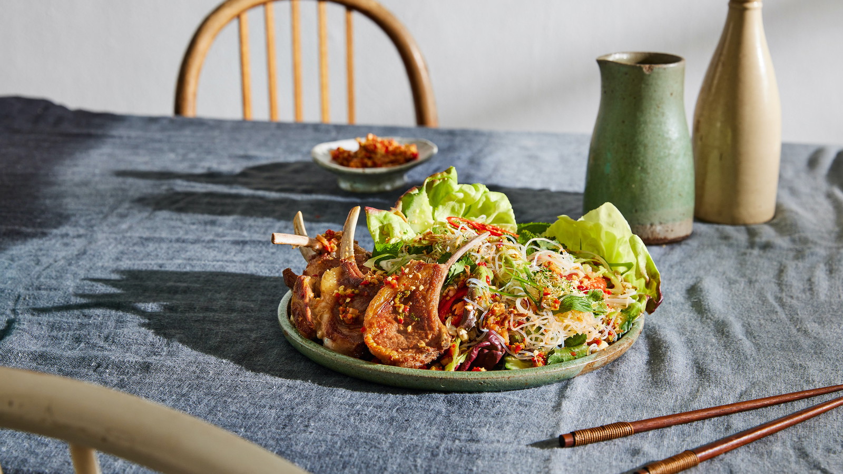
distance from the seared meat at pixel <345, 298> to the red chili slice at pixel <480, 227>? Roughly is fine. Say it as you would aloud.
Fourteen centimetres.
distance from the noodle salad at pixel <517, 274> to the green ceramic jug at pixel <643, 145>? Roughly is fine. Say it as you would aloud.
Twenty-eight centimetres.
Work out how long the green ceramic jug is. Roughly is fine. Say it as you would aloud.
Eighteen centimetres.
